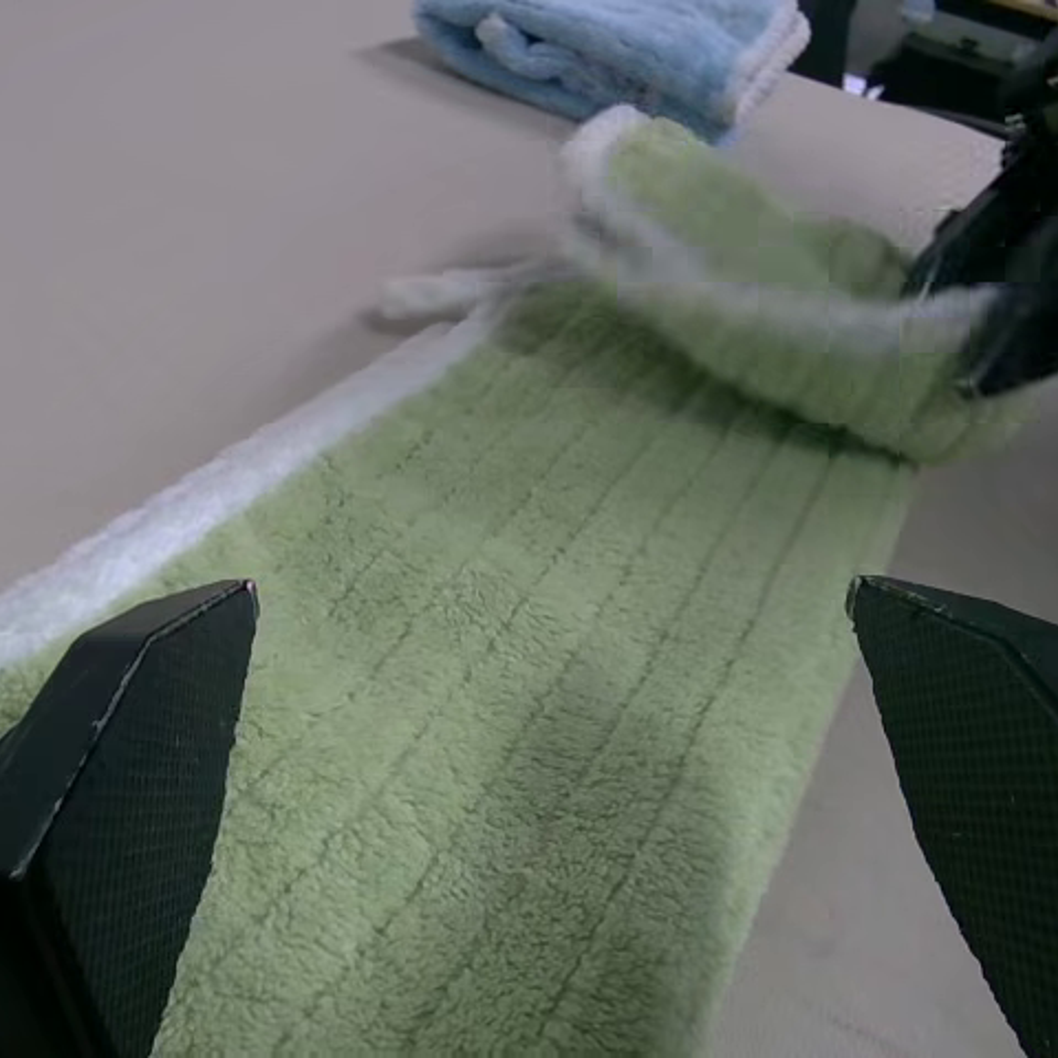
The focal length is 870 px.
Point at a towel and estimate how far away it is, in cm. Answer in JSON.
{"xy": [693, 65], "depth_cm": 36.8}
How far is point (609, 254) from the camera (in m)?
0.213
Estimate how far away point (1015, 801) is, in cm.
7.1
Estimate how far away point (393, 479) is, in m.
0.170
